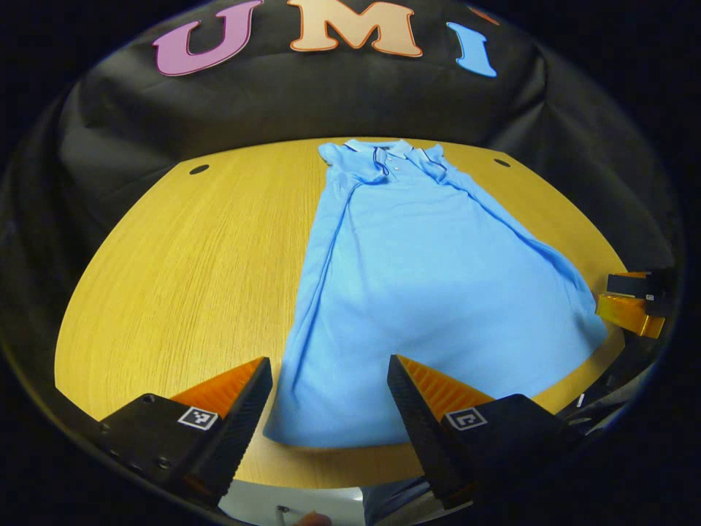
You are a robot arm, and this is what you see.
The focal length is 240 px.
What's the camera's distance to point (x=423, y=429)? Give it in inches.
2.8 inches
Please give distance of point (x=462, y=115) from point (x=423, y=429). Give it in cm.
77.1 centimetres
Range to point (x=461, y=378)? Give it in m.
0.151 metres
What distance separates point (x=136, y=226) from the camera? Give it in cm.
28.4 centimetres
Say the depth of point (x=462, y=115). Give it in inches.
19.4 inches
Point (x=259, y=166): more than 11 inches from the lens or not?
yep
